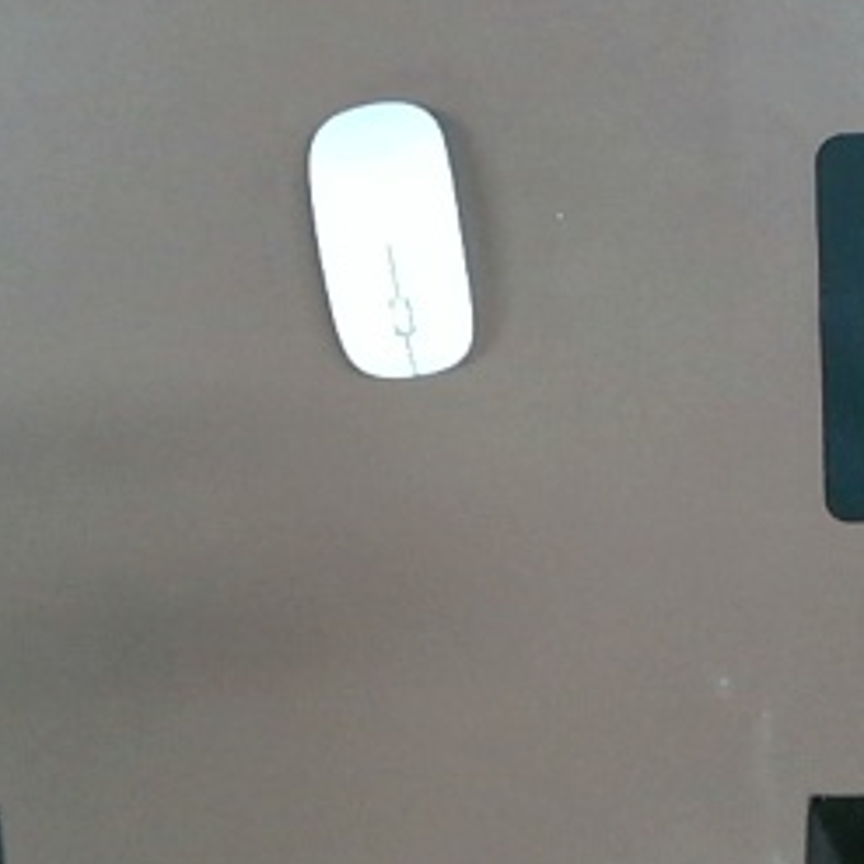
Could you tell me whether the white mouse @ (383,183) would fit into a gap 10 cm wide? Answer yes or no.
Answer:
Yes
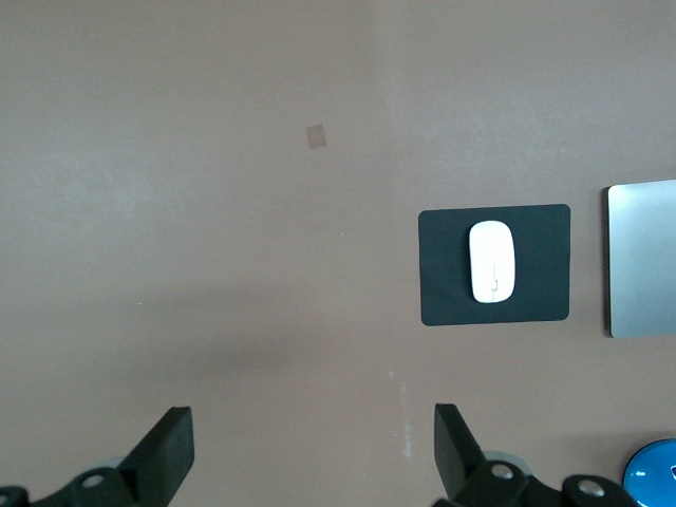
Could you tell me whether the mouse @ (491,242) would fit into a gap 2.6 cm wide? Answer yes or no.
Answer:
No
